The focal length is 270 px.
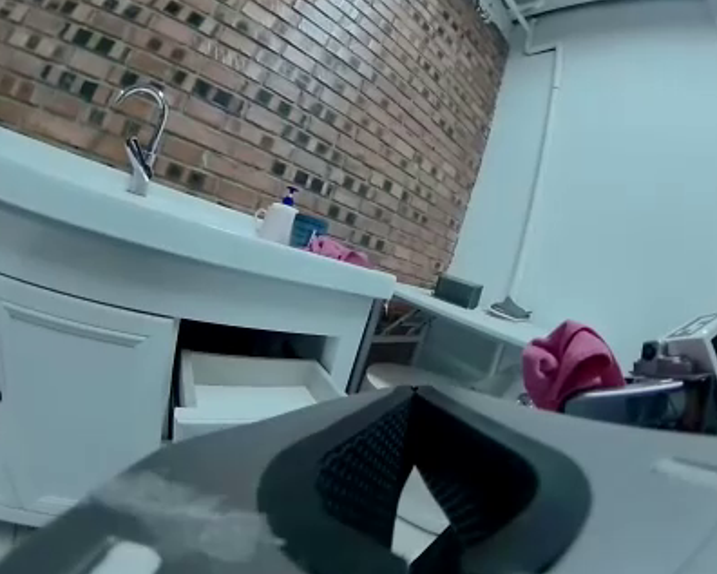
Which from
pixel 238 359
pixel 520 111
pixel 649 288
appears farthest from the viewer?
pixel 520 111

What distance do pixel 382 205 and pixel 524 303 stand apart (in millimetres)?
753

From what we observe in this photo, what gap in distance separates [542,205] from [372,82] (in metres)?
0.93

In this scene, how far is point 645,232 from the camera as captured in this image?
70.8 centimetres

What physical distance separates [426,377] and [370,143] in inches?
37.01

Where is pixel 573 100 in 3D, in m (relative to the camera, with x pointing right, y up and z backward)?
(1.088, 0.942, -0.935)

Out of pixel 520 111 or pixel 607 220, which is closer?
pixel 607 220

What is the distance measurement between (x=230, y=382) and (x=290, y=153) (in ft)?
2.26

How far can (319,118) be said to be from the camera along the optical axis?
2.704ft

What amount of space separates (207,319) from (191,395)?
0.11 m

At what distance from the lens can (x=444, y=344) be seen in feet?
4.21

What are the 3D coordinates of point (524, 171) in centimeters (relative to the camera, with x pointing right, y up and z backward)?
(82.8, 57.3, -113.3)

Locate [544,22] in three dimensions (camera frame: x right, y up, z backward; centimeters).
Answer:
(118.5, 174.0, -103.6)

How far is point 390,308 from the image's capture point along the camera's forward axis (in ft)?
3.59

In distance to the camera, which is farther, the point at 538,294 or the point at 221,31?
the point at 538,294

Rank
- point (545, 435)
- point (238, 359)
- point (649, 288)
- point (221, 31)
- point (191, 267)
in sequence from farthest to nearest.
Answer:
1. point (649, 288)
2. point (221, 31)
3. point (238, 359)
4. point (191, 267)
5. point (545, 435)

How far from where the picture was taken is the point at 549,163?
102.9 centimetres

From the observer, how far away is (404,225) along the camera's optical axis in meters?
1.16

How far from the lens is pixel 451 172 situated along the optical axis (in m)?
1.23

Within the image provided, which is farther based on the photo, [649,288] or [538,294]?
[538,294]

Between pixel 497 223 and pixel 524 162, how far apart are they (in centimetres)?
36.3

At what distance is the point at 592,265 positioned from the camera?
2.848 ft

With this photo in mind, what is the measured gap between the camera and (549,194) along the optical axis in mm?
1024
